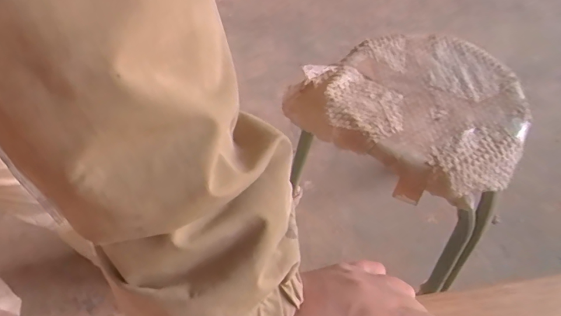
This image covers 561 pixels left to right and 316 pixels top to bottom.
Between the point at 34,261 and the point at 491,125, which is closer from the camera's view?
the point at 491,125

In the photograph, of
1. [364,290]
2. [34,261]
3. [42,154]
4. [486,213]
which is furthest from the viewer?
[34,261]

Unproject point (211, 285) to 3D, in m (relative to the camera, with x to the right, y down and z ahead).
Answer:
(-0.029, 0.054, 0.178)

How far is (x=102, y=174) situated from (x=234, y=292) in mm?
73

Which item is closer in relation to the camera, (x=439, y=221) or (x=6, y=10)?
(x=6, y=10)

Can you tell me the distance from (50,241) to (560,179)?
1.23 meters

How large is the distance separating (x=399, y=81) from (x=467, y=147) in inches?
5.96

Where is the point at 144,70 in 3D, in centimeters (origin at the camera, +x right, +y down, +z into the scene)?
(-4.5, -2.9, 13.9)

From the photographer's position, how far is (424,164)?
1.894 ft

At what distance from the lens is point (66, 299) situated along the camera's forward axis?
889 millimetres

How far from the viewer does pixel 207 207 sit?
0.16m

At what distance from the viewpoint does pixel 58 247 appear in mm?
957

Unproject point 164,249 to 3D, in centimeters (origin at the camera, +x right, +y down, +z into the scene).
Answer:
(-4.8, 3.8, 17.4)

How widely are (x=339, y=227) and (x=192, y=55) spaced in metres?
0.90

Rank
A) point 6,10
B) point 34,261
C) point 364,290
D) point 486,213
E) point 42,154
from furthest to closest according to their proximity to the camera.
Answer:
point 34,261 → point 486,213 → point 364,290 → point 42,154 → point 6,10

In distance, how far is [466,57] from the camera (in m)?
0.71

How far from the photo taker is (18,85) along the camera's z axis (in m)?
0.13

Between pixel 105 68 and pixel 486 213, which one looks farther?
pixel 486 213

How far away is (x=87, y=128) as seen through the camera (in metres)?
0.14

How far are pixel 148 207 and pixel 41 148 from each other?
0.137 ft

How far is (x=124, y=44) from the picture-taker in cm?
13.1

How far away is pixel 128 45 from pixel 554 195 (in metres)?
1.19

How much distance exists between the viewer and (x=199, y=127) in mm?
154
